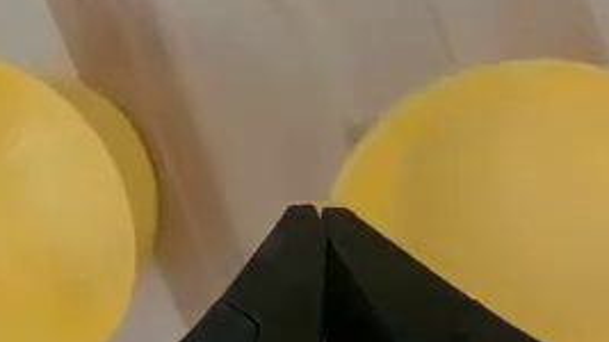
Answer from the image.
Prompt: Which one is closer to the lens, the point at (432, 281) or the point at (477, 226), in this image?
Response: the point at (432, 281)

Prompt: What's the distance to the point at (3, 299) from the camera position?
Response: ~28 cm

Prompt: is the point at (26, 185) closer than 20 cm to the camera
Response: no

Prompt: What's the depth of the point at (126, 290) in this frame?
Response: ~26 cm

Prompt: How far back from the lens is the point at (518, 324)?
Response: ~25 cm

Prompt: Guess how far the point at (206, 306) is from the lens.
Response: ~29 cm

